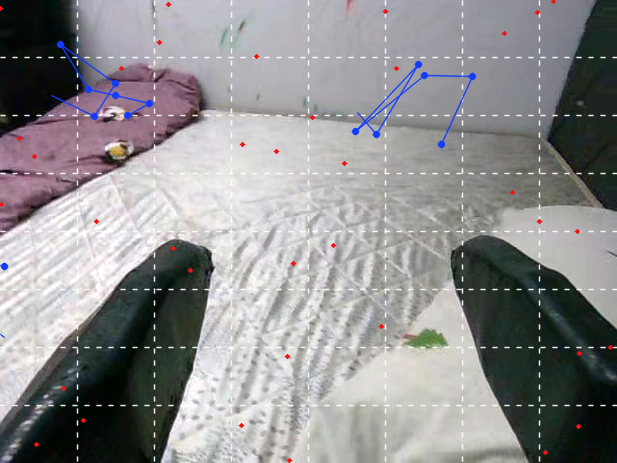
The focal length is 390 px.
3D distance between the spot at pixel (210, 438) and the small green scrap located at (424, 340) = 25.6 cm
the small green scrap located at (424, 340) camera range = 40.6 cm
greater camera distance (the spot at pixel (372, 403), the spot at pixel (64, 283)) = The spot at pixel (64, 283)
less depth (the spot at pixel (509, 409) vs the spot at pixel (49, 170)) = The spot at pixel (509, 409)
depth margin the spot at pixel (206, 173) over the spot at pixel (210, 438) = 56.4 cm
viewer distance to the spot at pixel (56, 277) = 65.3 cm
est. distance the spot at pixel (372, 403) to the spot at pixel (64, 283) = 53.8 cm
